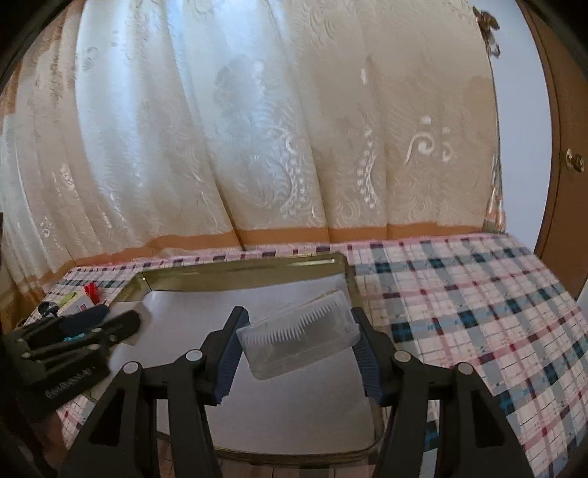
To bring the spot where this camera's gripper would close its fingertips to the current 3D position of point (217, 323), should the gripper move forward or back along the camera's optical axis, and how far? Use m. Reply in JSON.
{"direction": "forward", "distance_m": 0.105}

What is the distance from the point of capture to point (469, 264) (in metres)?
0.262

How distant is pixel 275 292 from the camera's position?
261 millimetres

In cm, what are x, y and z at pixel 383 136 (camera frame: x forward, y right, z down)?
(25.8, 11.7, -15.6)

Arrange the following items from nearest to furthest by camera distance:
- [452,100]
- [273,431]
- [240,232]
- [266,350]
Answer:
[266,350] → [273,431] → [452,100] → [240,232]

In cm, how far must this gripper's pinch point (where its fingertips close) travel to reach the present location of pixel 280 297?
12.7

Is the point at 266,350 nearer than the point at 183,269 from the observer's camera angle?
Yes

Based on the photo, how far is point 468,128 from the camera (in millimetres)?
222

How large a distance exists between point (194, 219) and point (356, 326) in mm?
342

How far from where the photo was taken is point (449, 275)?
253mm

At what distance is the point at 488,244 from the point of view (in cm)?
29.1

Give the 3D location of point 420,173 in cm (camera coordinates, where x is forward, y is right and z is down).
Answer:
(27.8, 17.9, -11.5)

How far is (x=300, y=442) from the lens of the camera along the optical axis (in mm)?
120

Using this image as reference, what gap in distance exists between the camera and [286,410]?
0.145m

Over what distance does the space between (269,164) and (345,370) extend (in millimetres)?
269

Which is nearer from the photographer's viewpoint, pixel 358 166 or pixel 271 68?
pixel 271 68

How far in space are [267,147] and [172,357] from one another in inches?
11.18

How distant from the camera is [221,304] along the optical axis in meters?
0.260

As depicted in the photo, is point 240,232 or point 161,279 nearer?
point 161,279

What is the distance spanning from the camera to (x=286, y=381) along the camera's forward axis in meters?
0.169

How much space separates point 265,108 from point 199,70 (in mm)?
128

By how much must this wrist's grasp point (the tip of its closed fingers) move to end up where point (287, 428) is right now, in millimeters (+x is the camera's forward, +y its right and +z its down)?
(3, -8, 94)

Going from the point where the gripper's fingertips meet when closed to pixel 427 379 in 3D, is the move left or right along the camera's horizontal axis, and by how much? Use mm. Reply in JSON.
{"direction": "right", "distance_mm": 43}

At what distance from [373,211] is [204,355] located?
1.022 feet

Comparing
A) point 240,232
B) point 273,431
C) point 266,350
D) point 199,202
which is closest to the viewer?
point 266,350

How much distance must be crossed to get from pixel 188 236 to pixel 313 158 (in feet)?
0.855

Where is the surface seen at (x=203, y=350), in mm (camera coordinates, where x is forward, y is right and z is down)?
(78, -37, 38)
